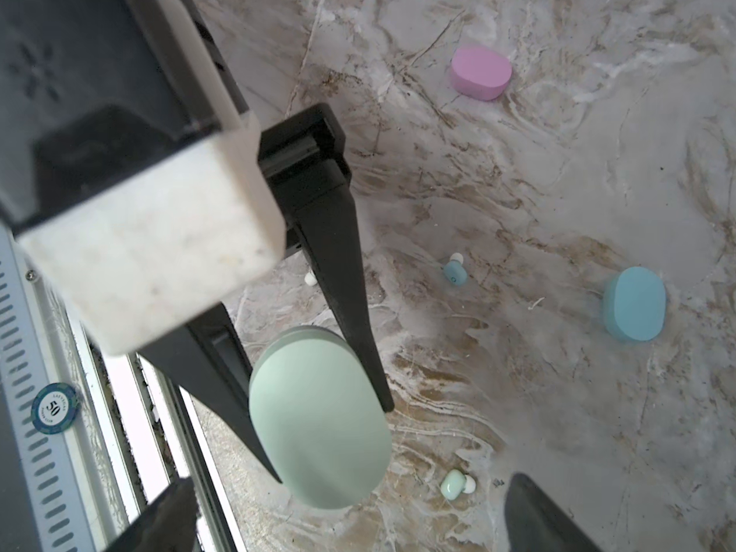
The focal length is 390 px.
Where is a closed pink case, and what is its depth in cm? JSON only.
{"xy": [480, 72], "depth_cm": 38.2}
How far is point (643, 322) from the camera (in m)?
0.319
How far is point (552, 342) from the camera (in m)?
0.342
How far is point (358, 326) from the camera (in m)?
0.137
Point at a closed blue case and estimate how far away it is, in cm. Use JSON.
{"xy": [633, 304], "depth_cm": 32.3}
